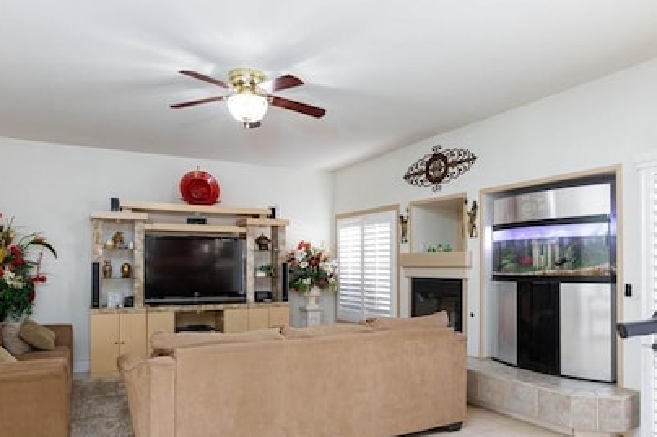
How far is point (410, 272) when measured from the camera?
5988 millimetres

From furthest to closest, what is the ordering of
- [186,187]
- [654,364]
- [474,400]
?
[186,187]
[474,400]
[654,364]

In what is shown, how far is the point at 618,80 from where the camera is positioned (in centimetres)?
382

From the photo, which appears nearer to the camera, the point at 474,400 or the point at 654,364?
the point at 654,364

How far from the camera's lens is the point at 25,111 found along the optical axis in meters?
4.96

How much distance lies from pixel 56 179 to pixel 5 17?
3.44 m

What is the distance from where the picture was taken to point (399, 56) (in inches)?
140

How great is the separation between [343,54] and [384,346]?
2070 millimetres

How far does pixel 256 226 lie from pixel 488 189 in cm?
322

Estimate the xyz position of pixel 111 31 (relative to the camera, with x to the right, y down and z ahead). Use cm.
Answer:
(-133, -114, 326)

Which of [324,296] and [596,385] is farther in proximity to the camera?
[324,296]

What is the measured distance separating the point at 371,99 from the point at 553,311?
2.43 metres

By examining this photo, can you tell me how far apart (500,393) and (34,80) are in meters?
4.57

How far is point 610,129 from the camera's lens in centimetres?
385

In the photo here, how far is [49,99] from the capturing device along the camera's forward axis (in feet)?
15.1

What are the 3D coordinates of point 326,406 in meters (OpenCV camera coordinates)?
(-0.01, 1.28, 3.27)

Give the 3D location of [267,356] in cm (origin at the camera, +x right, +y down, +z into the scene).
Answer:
(-38, 88, 311)

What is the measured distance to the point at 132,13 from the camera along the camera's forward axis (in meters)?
3.05

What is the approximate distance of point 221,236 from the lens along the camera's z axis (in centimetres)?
661

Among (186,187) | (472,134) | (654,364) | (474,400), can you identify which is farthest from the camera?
(186,187)

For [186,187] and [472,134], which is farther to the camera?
[186,187]

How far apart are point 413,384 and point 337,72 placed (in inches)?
94.9

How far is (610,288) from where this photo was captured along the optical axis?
12.4ft
